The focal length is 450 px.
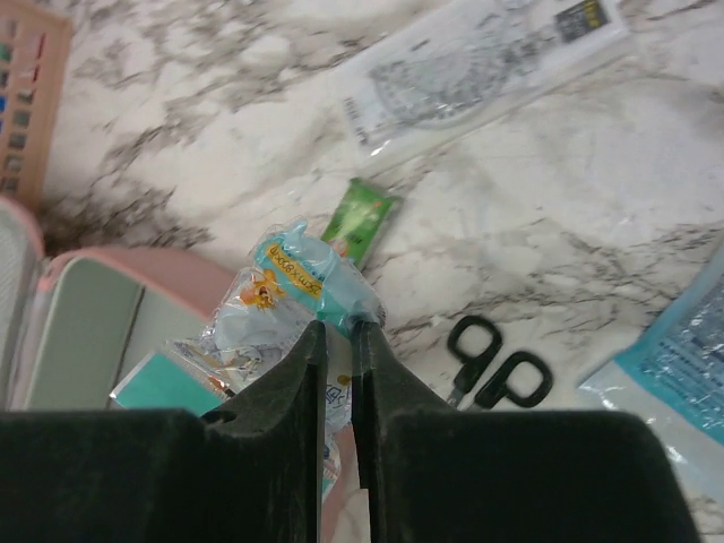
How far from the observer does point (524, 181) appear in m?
0.270

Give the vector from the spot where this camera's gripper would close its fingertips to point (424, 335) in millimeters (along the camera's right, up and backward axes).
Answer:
(47, -23, -147)

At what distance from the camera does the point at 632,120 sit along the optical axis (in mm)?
248

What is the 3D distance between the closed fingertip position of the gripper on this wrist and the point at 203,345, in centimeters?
4.9

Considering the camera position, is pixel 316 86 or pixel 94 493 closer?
pixel 94 493

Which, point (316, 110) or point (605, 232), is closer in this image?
point (605, 232)

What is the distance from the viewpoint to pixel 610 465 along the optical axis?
0.103ft

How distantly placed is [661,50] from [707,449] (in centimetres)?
21.7

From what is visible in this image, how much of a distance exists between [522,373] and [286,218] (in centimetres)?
19.3

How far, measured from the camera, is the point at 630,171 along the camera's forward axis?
0.820 ft

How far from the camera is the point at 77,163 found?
40.5 cm

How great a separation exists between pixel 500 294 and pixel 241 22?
0.279m

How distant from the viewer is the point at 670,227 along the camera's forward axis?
0.244m

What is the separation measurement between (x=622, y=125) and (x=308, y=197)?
203mm

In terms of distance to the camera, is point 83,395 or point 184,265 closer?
point 184,265

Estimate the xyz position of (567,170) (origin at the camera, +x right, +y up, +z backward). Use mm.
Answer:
(120, 61, -261)

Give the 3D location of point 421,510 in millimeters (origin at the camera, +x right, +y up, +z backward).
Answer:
(4, -16, -30)

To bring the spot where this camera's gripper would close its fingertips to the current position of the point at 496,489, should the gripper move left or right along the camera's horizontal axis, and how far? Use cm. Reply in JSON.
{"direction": "right", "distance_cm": 1.6}

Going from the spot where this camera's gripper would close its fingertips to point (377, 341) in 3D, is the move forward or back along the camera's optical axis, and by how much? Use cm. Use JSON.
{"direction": "back", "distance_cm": 2.9}

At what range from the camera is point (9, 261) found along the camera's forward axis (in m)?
0.302

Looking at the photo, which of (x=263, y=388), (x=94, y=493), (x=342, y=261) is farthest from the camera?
(x=342, y=261)

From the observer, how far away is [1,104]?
37.4 centimetres

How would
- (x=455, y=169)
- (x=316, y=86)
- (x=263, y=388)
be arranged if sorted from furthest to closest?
(x=316, y=86) → (x=455, y=169) → (x=263, y=388)

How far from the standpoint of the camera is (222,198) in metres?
0.349

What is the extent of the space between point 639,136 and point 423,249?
13.9 cm

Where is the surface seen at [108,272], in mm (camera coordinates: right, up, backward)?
(-191, 1, -330)

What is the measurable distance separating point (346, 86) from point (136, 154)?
0.199 m
